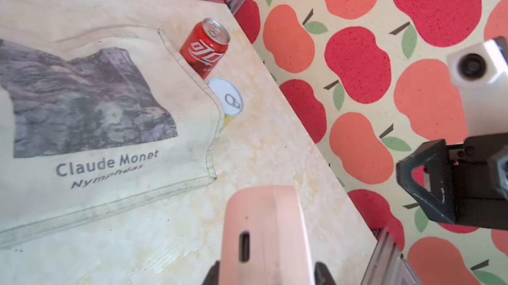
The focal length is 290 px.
Hey, how wide's the red cola can? Answer in a sentence. The span of the red cola can from edge to edge is 6.3 cm.
At what distance from the camera does the red cola can appear? Answer in a sentence. Relative to the camera, the red cola can sits at a depth of 47.7 cm.
